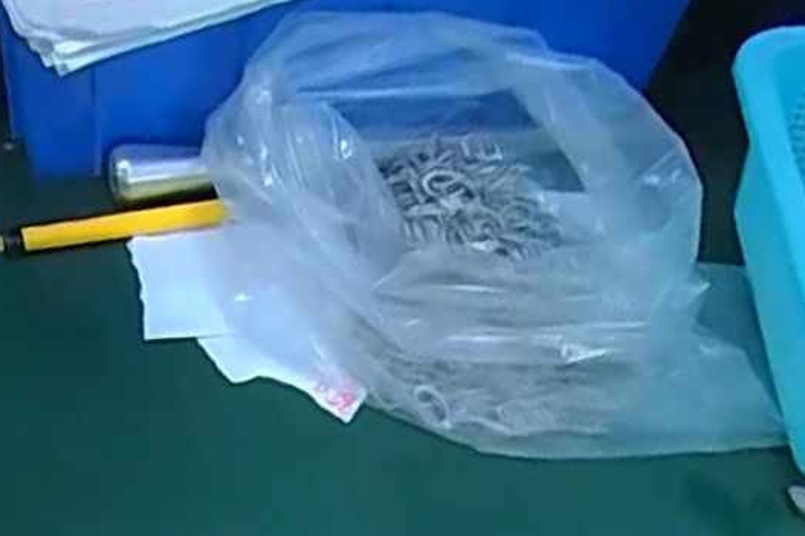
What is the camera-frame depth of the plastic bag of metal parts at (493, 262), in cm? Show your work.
Edge pixels: (225, 283), (747, 287)
Actual size parallel to the image plane ≈ 18.0 cm
Size in pixels = √((747 - 225)² + (287 - 283)²) = 522 px
Focal length ≈ 1080 px
Distance = focal length × actual size / size in pixels = 1080 × 18.0 / 522 = 37.2 cm
